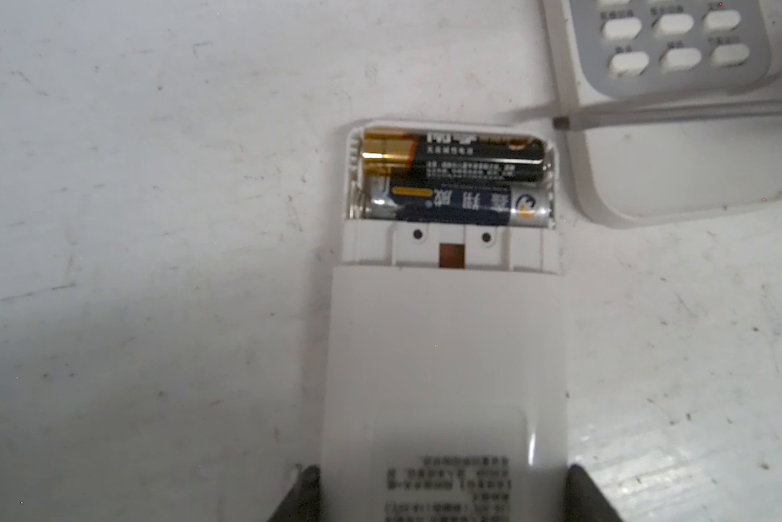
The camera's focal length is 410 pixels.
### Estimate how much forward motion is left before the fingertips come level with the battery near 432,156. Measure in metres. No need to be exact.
0.04

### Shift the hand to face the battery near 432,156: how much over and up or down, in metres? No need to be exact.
0.00 to the left, then 0.06 up

